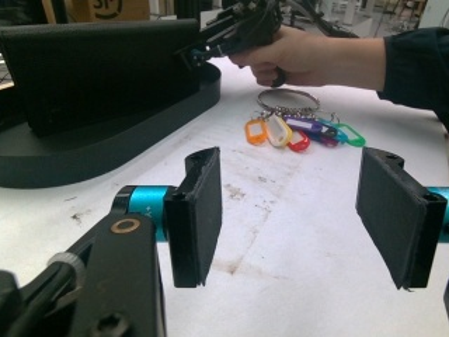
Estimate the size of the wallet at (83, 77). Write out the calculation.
Actual size ~ 18.5 cm
Endpoints: (14, 81), (197, 73)
Size in the image = sqrt((197 - 14)**2 + (81 - 73)**2) = 183 px
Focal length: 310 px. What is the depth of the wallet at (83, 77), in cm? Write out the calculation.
Depth = focal length * actual size / size in the image = 310 * 18.5 / 183 = 31.3 cm
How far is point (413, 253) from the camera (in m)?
0.079
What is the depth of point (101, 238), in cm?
6.4
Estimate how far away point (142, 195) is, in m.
0.083
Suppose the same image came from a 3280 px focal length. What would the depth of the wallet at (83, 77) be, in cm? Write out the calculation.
Depth = focal length * actual size / size in the image = 3280 * 18.5 / 183 = 331.6 cm
